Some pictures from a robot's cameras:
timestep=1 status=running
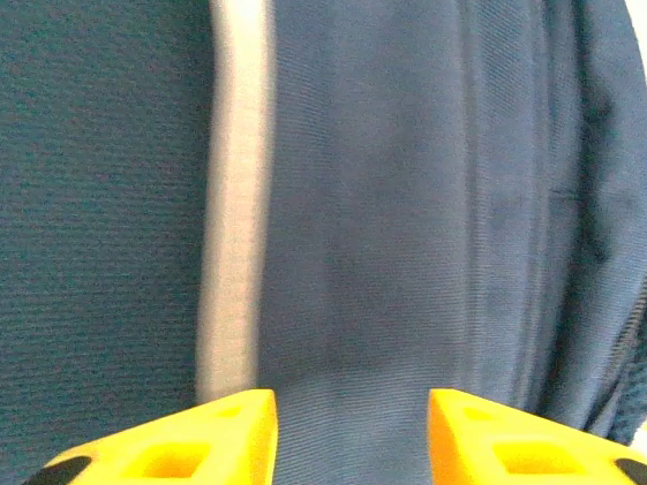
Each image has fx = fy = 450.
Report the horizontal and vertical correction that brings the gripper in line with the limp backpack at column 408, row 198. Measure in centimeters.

right by 1.4, up by 3.5

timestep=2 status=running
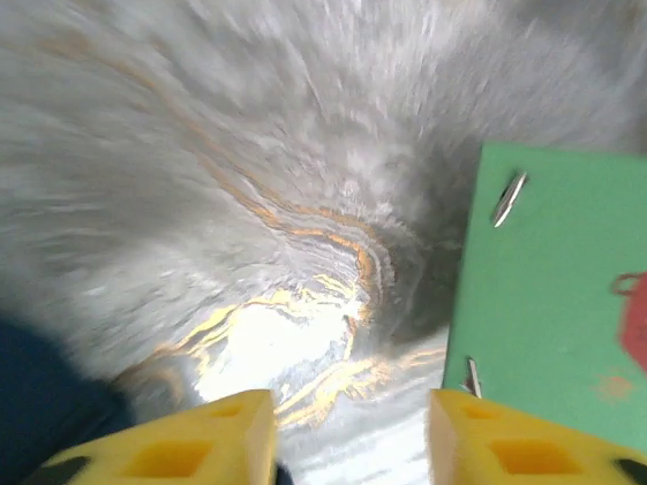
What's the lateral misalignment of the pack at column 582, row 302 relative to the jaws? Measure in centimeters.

right by 6.8

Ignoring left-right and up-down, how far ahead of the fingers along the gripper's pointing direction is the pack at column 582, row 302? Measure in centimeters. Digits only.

4.1

